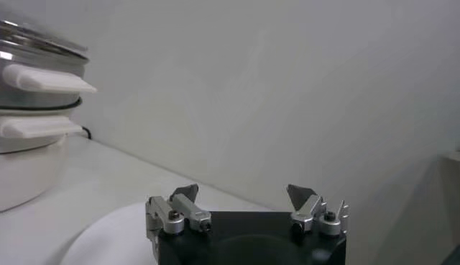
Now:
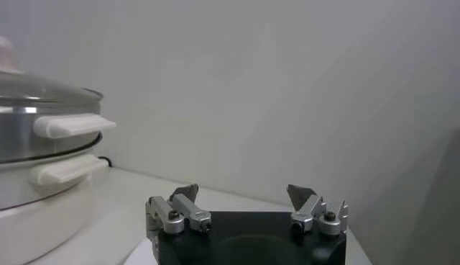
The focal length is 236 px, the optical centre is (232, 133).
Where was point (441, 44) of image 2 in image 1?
[435, 69]
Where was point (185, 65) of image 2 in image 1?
[182, 48]
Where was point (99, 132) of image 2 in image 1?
[79, 97]
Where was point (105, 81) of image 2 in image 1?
[97, 50]
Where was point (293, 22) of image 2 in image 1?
[297, 22]
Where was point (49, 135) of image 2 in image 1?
[18, 84]
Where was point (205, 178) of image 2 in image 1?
[184, 165]
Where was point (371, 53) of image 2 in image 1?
[367, 66]
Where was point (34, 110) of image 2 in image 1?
[10, 57]
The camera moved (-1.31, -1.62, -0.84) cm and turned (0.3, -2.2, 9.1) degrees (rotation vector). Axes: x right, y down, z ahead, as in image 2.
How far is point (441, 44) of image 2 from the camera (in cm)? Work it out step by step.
Match in image 1: (435, 69)
Lens distortion: small
Corrected for the turn = (435, 69) rotated by (-0.3, 2.2, -9.1) degrees = (438, 35)
Parallax in y = 35 - 44 = -9 px, too small to triangulate
Estimated depth ≈ 47.7 cm
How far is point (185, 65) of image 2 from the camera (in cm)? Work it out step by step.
Match in image 1: (182, 48)
Lens distortion: small
Corrected for the turn = (182, 48) rotated by (-0.3, 2.2, -9.1) degrees = (179, 58)
Parallax in y = 58 - 65 = -7 px, too small to triangulate
Estimated depth ≈ 59.5 cm
